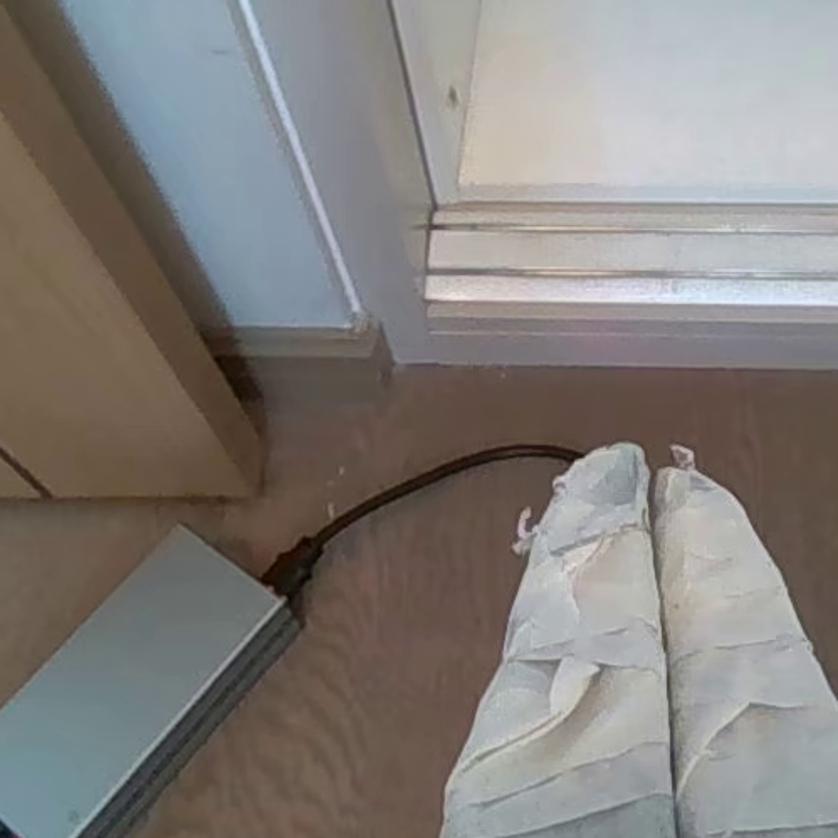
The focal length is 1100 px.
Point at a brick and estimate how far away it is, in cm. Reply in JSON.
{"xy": [125, 694], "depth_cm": 70.8}
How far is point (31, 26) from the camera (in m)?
0.55
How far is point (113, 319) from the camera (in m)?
0.59
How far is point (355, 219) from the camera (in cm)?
71.3
